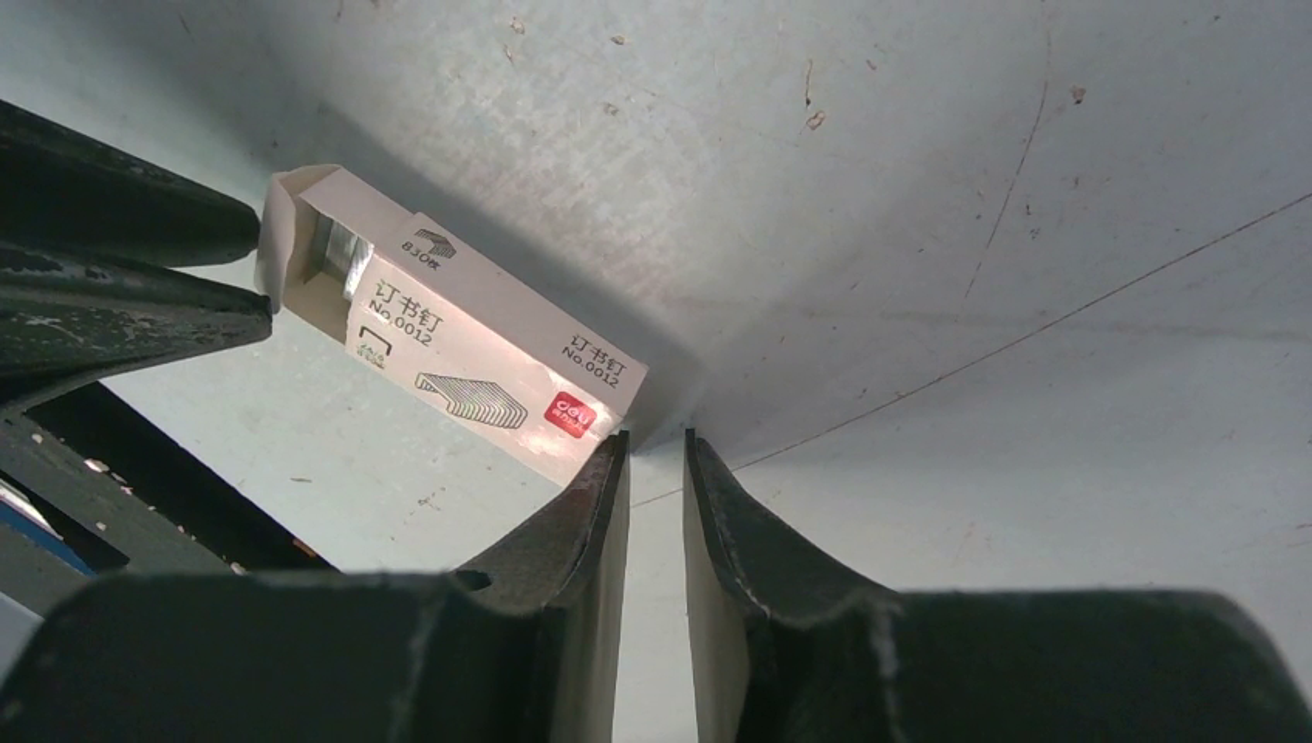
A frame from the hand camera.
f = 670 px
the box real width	31 mm
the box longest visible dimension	74 mm
